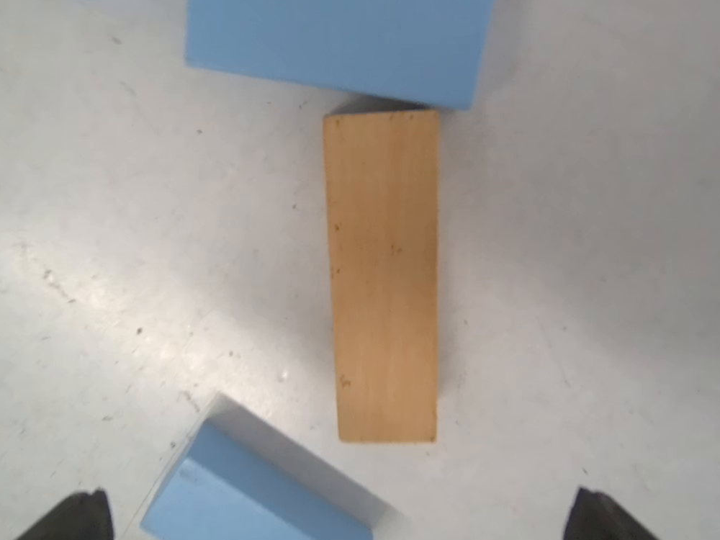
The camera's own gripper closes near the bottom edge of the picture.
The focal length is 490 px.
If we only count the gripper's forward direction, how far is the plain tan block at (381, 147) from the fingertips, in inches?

1.4 in

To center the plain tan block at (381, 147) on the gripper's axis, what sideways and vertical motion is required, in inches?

0.3 in right; 2.4 in up

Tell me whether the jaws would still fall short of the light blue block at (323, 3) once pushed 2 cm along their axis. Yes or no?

yes

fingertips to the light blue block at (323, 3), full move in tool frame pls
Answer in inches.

0.2 in left; 3.3 in up; 1.6 in forward

